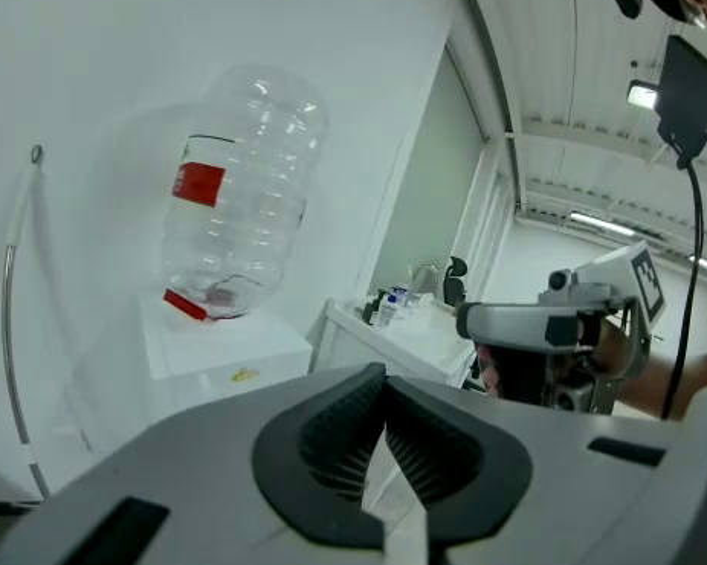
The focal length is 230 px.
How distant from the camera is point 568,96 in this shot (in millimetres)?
1181

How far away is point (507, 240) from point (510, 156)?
254.6cm

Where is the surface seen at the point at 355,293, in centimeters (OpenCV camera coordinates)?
(0.6, 5.1, 102.8)

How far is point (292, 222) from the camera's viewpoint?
43.0 centimetres

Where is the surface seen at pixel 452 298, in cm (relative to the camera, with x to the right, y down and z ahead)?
(82.4, 14.2, 181.5)

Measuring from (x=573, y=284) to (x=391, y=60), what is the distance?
1.032 metres

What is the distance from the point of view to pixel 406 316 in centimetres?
113.0

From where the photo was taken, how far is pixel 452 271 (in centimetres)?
189.3

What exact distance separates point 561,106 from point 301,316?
2.911 metres

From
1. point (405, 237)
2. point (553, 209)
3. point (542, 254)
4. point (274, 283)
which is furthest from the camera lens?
point (542, 254)

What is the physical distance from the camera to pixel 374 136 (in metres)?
0.777

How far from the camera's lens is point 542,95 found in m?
1.354

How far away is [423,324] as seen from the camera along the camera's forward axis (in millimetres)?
1158

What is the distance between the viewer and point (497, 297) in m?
4.594

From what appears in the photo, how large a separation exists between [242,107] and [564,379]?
500 mm

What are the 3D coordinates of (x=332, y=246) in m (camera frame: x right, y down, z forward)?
(-0.079, -0.130, 0.834)

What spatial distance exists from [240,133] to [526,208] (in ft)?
18.593

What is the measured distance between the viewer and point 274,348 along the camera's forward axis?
42.8 centimetres

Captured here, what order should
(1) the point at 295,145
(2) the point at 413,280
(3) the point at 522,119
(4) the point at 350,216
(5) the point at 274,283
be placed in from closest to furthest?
(1) the point at 295,145
(5) the point at 274,283
(4) the point at 350,216
(2) the point at 413,280
(3) the point at 522,119

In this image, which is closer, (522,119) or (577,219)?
(522,119)

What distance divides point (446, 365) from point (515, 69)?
2459 mm

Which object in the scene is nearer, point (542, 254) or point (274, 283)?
point (274, 283)
